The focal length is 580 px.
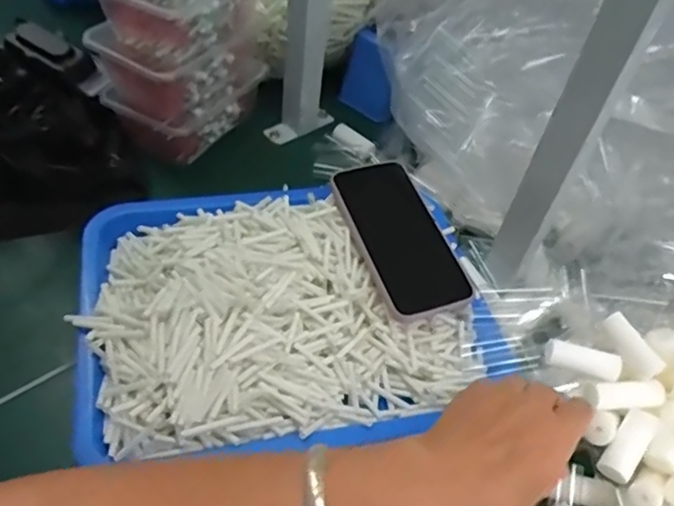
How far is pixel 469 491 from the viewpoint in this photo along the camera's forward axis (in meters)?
0.308

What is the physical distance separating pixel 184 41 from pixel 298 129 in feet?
0.612

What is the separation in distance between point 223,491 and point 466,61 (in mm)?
421

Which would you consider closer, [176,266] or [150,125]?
[176,266]

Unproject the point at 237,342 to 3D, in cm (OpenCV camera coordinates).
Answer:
(-7.2, 6.5, 41.3)

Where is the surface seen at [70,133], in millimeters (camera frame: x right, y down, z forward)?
(-246, -110, 530)

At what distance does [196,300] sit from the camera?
0.421 metres

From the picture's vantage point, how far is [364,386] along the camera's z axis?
443 mm

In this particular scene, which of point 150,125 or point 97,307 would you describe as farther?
point 150,125

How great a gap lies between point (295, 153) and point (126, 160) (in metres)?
0.186

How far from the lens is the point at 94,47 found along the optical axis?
527 millimetres

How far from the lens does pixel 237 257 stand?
466mm

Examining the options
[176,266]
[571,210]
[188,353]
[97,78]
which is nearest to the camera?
[188,353]

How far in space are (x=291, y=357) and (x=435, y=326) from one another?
12.6 cm

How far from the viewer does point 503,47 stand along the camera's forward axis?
1.746 feet

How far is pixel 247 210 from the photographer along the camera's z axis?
502mm

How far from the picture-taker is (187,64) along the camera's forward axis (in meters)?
0.537

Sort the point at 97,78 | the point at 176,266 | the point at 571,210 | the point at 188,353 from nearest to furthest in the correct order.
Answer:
the point at 188,353
the point at 176,266
the point at 571,210
the point at 97,78

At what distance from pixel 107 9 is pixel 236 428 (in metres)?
0.375

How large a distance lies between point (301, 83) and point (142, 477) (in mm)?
446

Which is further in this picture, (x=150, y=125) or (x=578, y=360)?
(x=150, y=125)

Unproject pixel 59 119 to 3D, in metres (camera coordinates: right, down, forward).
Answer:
(-0.260, -0.125, 0.540)

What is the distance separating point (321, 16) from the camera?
57.7cm
